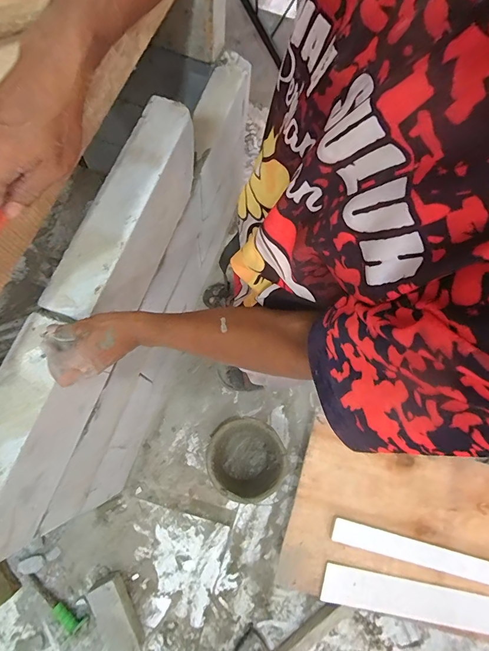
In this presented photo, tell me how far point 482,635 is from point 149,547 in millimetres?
1027

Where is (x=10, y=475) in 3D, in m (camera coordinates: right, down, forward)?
(-0.288, 0.185, 0.446)

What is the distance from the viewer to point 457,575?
1.057 metres

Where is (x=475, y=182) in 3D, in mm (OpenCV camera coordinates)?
(94, -58, 147)

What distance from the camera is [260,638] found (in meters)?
1.060

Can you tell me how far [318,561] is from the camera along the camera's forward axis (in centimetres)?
105.8

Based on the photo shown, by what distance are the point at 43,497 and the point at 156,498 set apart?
2.139 feet

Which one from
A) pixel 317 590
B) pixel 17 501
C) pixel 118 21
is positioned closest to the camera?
pixel 118 21

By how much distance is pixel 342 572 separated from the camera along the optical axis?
1.051m

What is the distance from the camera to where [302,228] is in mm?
259

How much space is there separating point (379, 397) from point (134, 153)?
52.9 centimetres

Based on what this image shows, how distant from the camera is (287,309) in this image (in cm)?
39.9

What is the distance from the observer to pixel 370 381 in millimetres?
263

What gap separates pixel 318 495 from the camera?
3.571 ft

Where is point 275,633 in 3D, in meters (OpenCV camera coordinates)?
(0.091, 0.911, 1.071)

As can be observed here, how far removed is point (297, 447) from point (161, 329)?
3.056ft

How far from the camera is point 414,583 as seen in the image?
1069 mm

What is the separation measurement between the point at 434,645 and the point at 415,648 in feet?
0.209

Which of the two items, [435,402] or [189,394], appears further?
[189,394]

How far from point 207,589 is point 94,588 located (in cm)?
32.8

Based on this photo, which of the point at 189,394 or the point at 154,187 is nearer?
the point at 154,187

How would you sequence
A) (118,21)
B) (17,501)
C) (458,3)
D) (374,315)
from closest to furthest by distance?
(458,3) < (374,315) < (118,21) < (17,501)

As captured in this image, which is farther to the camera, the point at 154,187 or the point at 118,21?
the point at 154,187
